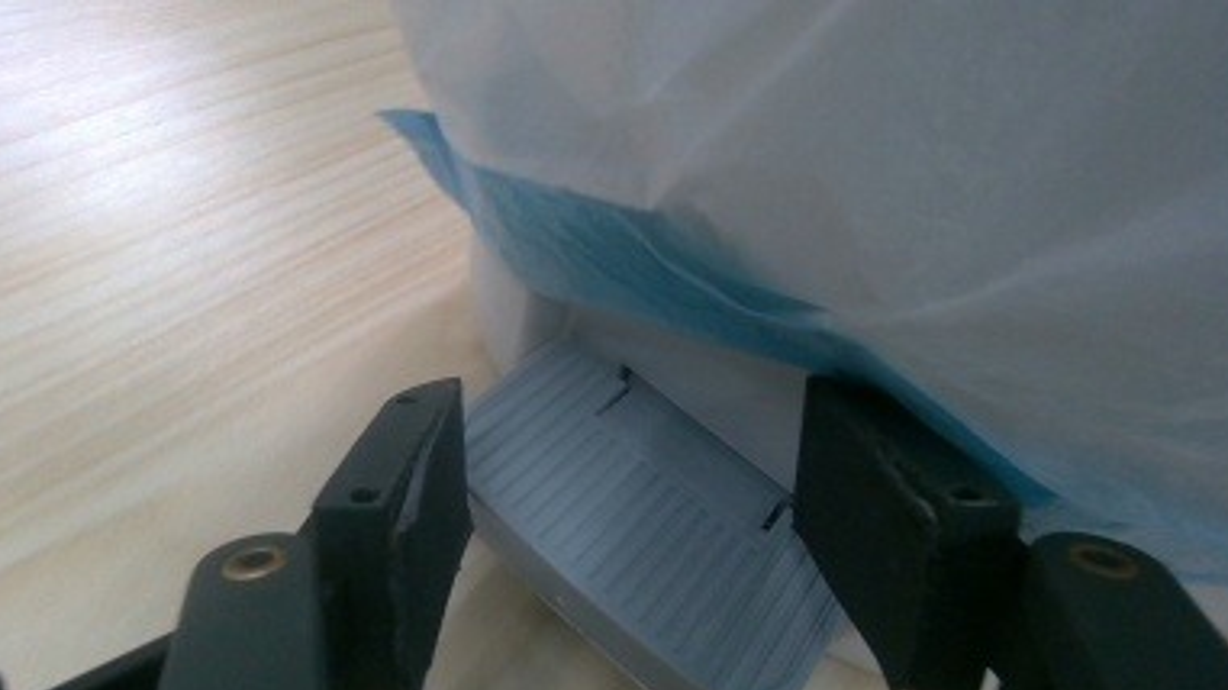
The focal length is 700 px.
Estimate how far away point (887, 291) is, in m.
0.090
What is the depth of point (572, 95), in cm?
10.2
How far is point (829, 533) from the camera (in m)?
0.090
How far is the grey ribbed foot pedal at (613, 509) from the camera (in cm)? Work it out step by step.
Physical size ~ 6.5 cm
Opposite edges: (479, 405), (813, 664)
Apparent size = sqrt((813 - 479)**2 + (664 - 405)**2) = 423 px
Distance from the camera = focal length * physical size / apparent size = 700 * 6.5 / 423 = 10.8 cm
